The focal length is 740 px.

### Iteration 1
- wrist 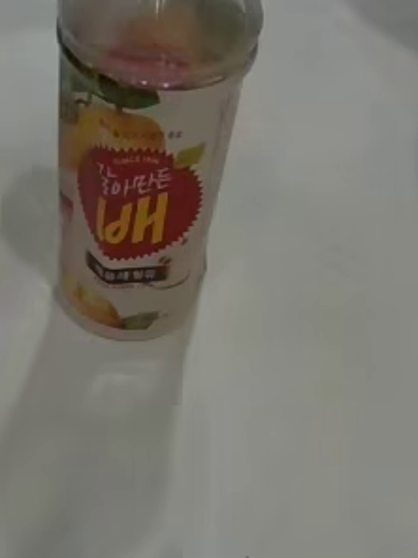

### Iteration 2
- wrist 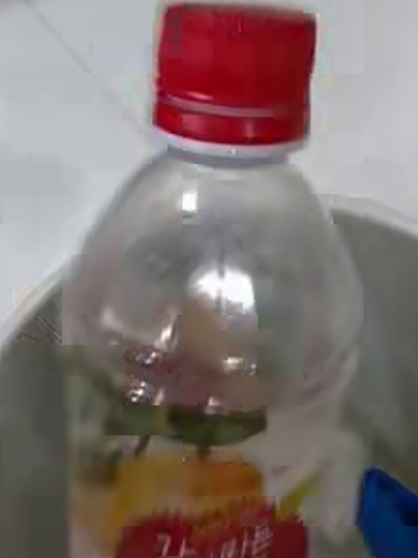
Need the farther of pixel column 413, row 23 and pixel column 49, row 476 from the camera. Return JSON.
{"value": "pixel column 413, row 23"}
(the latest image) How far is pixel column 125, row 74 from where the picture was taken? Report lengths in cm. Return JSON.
{"value_cm": 56.6}
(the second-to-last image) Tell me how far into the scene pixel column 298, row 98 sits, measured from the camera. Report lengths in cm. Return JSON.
{"value_cm": 46.6}
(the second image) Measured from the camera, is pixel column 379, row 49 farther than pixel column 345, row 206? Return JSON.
{"value": true}
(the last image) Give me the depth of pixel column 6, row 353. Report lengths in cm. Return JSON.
{"value_cm": 24.5}
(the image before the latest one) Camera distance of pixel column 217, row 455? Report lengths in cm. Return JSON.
{"value_cm": 30.8}
